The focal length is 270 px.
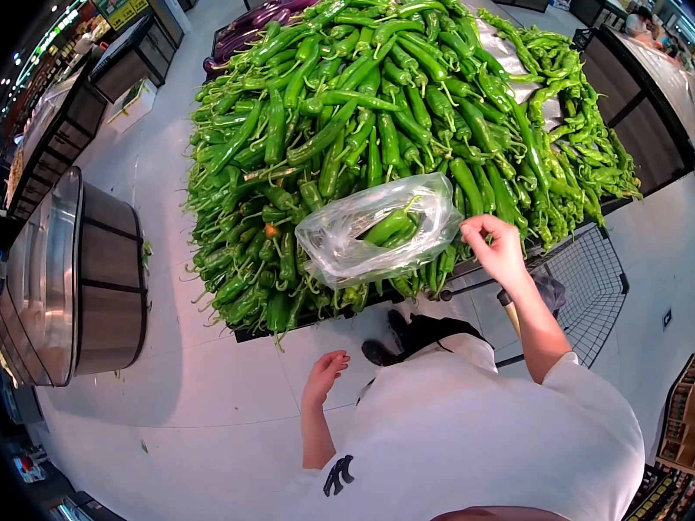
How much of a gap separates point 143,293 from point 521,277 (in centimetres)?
233.5

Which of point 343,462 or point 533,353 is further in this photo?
point 533,353

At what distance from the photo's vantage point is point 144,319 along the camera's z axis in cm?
164.3

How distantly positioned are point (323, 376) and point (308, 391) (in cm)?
4.6

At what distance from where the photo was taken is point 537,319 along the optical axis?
32.2cm

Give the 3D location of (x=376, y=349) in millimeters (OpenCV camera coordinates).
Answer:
(151, 485, 1395)

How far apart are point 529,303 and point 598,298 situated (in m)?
1.194

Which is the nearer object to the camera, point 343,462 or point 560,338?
point 343,462

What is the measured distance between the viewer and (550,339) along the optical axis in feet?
1.058

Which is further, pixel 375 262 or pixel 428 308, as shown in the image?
pixel 428 308

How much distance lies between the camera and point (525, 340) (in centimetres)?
35.6

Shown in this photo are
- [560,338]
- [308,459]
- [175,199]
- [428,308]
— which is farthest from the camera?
[175,199]

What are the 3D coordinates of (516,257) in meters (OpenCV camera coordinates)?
(0.241, -0.003, 0.328)

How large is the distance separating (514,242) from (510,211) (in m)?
0.198

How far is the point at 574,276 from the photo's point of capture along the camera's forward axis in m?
1.006

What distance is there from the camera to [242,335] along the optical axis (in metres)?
0.676

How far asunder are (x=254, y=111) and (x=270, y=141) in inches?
3.63

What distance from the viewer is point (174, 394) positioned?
1481mm

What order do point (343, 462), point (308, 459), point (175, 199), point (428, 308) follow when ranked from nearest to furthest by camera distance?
point (343, 462), point (308, 459), point (428, 308), point (175, 199)

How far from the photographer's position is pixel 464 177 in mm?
482

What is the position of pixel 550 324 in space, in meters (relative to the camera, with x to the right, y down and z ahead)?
(0.317, 0.103, 0.323)

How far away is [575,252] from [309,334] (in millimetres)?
1563

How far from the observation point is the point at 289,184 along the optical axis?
19.98 inches
